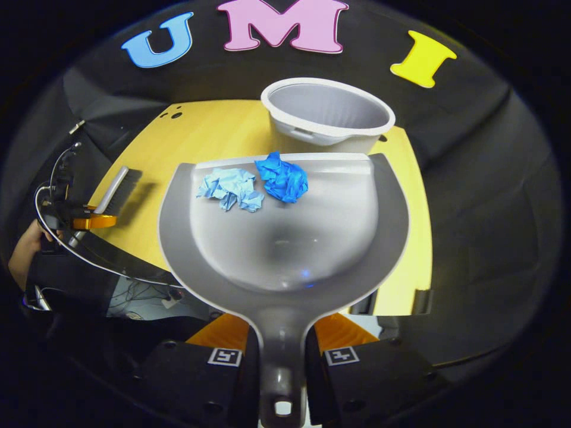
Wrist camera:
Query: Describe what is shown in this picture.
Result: A gripper holds a grey dustpan with two crumpled blue pieces on it, in front of a grey bin on a yellow wooden table, with colourful letters on a dark backdrop behind.
Query: From the viewpoint of this shot, is the spot at pixel 316,270 under 200 mm away?
Result: yes
Query: Which one is deeper in the image, the grey plastic dustpan at 284,238 or the yellow wooden table at 216,137?
Result: the yellow wooden table
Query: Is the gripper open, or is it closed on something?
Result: It is closed on the dustpan's handle.
Query: Tell me the distance between the camera and the spot at pixel 195,125. (in mm)
Result: 407 mm
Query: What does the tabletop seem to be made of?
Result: Light-coloured wood
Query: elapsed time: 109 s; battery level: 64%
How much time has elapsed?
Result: 109 s
Query: Find the real distance, not the image one, between the yellow wooden table at 216,137 and the grey plastic dustpan at 284,238. (in mm)
Result: 357 mm
